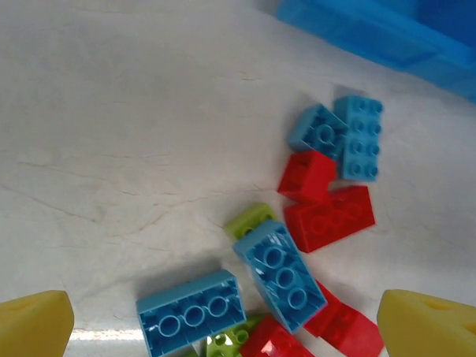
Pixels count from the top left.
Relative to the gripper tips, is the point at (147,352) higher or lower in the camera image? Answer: Lower
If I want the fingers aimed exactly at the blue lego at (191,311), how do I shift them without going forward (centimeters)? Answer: 2.0 centimetres left, then 8.2 centimetres down
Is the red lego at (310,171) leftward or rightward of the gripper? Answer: Right
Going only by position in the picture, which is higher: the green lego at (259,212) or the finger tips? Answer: The green lego at (259,212)
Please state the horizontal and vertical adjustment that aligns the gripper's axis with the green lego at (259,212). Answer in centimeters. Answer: 2.4 centimetres right, then 3.2 centimetres down
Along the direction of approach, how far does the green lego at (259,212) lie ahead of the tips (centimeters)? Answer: Roughly 11.2 centimetres
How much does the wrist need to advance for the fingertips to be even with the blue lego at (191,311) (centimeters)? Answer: Roughly 7.3 centimetres
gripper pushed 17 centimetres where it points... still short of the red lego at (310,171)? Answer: No
